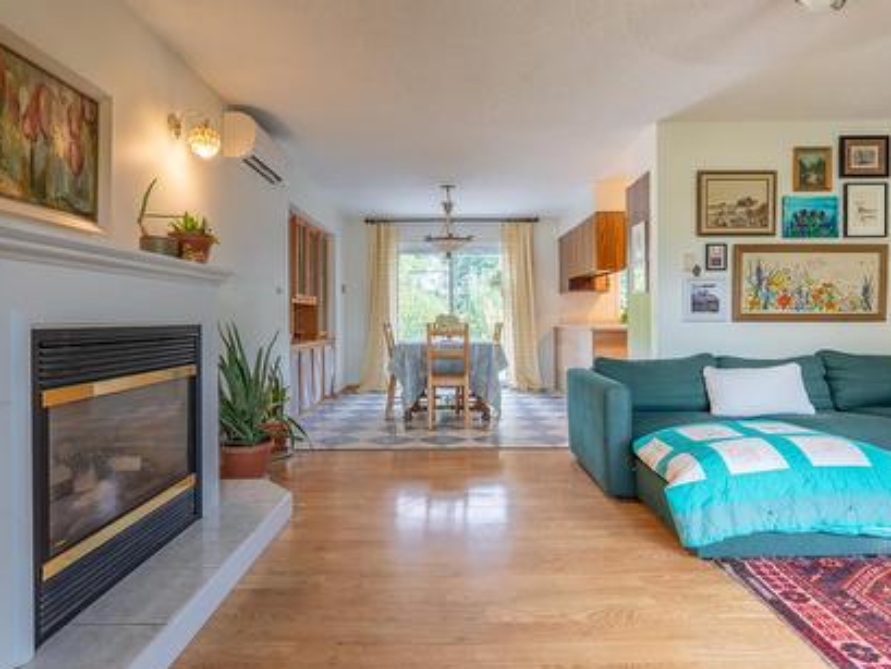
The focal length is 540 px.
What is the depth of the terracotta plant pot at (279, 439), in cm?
359.0
